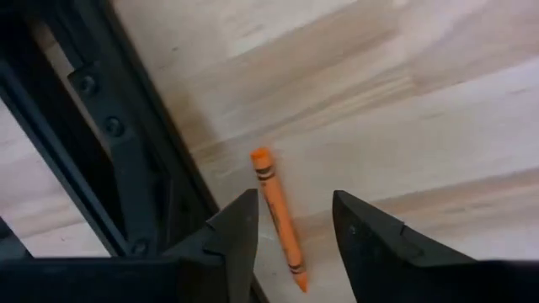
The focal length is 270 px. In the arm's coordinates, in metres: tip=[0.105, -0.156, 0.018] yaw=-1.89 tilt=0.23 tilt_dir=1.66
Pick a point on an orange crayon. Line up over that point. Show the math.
Orange crayon: pixel (278, 215)
Going straight down, the gripper lands at: (304, 168)
Offset right in the image ≈ -0.011 m
Offset up in the image ≈ -0.026 m
Image right, in the arm's axes = (cos(yaw), sin(yaw)) = (cos(-1.89), sin(-1.89)) = (-0.314, -0.949)
Image up, in the arm's axes = (-sin(yaw), cos(yaw)) = (0.949, -0.314)
Move = offset right × image right + offset up × image up = -0.011 × (-0.314, -0.949) + (-0.026) × (0.949, -0.314) = (-0.021, 0.019) m
New position = tip + move = (0.105, -0.156) + (-0.021, 0.019) = (0.084, -0.137) m
Distance to move = √((-0.021)² + 0.019²) = 0.028 m
Lined up to begin with (within 0.02 m)? 0.028 ≥ 0.02, so no
